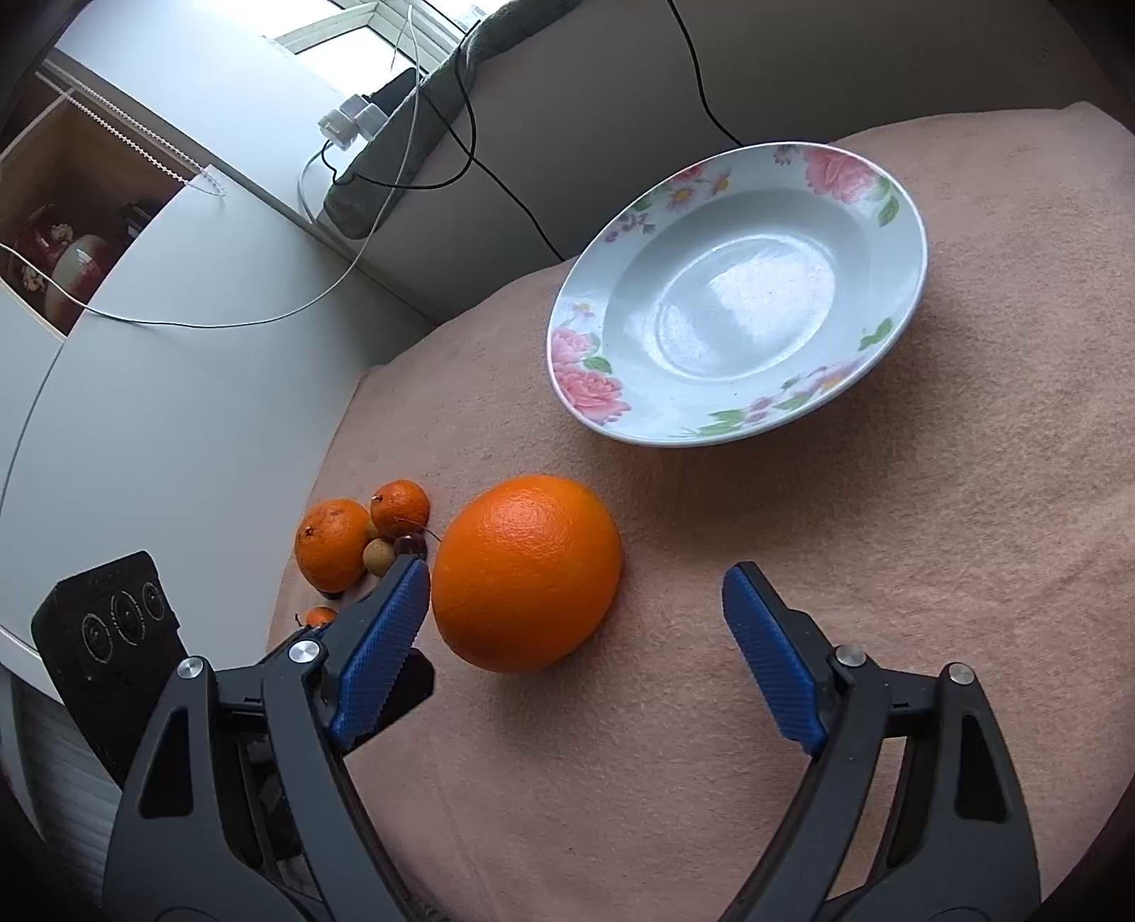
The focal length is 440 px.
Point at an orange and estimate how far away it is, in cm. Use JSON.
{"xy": [530, 562], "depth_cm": 12.9}
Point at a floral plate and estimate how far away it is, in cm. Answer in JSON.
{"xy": [766, 273], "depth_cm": 17.7}
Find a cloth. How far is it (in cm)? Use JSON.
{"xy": [593, 769], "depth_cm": 12.6}
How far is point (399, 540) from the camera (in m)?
0.253
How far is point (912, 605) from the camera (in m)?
0.090
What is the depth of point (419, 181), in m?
0.396
